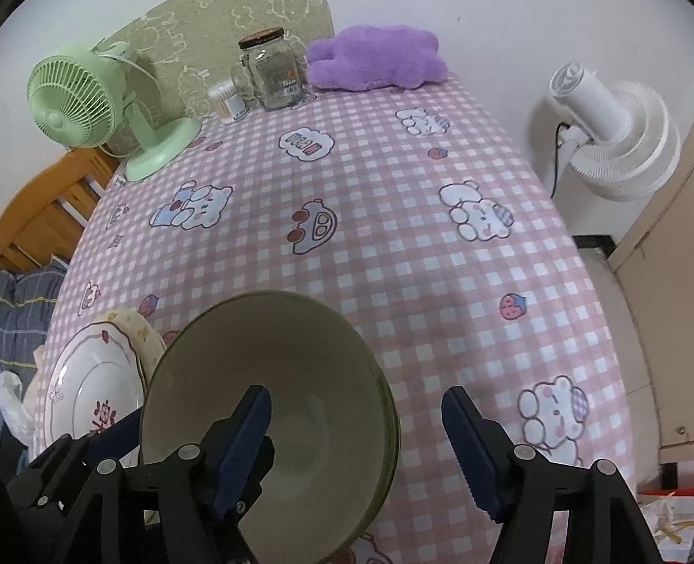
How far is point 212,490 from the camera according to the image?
5.8cm

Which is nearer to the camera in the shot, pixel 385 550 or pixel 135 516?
pixel 135 516

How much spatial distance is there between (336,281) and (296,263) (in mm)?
43

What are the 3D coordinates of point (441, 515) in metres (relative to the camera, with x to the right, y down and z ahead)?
(0.062, 0.150, 0.148)

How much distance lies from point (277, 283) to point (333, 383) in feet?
0.50

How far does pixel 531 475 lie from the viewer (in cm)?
5.4

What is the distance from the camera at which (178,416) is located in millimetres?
127

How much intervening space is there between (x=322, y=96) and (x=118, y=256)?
40.0cm

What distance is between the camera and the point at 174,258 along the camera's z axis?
0.994 ft

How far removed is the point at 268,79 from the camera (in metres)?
0.39

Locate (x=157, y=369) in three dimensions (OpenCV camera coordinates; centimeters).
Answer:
(-9.9, 4.2, 13.0)

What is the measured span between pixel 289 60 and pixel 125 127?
42.4 cm

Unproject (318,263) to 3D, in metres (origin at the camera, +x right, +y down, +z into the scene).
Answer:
(-0.025, -0.016, 0.264)

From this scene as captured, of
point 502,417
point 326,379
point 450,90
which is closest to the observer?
point 326,379

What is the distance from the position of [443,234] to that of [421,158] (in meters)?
0.12

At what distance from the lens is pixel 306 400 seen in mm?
136

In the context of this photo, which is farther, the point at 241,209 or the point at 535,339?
the point at 241,209

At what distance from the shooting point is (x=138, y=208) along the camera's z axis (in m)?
0.38

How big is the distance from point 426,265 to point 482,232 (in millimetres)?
66

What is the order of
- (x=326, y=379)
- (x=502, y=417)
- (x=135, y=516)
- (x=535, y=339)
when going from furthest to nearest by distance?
(x=535, y=339) > (x=502, y=417) > (x=326, y=379) > (x=135, y=516)

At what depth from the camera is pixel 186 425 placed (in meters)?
0.13

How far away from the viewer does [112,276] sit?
31.7 cm
